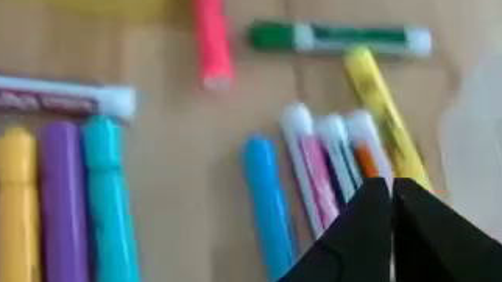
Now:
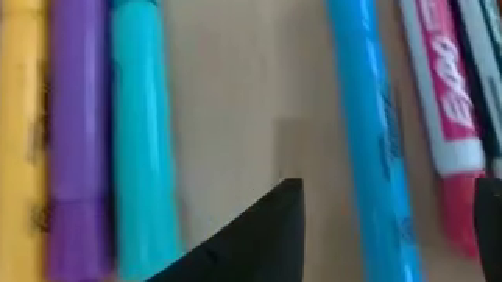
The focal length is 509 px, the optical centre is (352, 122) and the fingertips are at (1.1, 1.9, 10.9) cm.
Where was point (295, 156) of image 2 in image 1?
[227, 272]
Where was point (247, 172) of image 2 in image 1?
out of view
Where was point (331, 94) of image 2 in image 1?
[248, 225]
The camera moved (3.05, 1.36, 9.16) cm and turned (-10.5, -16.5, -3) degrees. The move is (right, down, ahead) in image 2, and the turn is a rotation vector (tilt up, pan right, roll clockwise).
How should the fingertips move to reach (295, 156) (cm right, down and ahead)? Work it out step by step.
In image 1: (227, 272)
Lens distortion: small
Without the rotation = (227, 272) rotated by (10.5, 16.5, 3) degrees = (373, 169)
Parallax in x = 373 - 295 = 78 px
Pixels from centre = 373 - 352 = 21 px
Depth = (focal length * move right - pixels from centre * move ahead) / parallax = (509 * 3.05 - 21 * 9.16) / 78 = (1552.45 - 192.36) / 78 = 1360.09 / 78 = 17.4 cm
Right of the camera = (x - centre x) * depth / focal length = (295 - 352) * 17.4 / 509 = -1.9 cm
Down from the camera = (y - centre y) * depth / focal length = (156 - 122) * 17.4 / 509 = 1.2 cm
Offset = (right, down, depth) - fingertips = (-1.9, 1.2, 17.4) - (1.1, 1.9, 10.9) = (-3.0, -0.7, 6.5) cm
Between the fingers? no
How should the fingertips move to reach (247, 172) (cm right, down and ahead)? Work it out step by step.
In image 1: out of view, so can't triangulate
Depth by eye: about 17.4 cm
Right of the camera = (x - centre x) * depth / focal length = (247 - 352) * 17.4 / 509 = -3.6 cm
Down from the camera = (y - centre y) * depth / focal length = (172 - 122) * 17.4 / 509 = 1.7 cm
Offset = (right, down, depth) - fingertips = (-3.6, 1.7, 17.4) - (1.1, 1.9, 10.9) = (-4.7, -0.2, 6.5) cm
Between the fingers? no
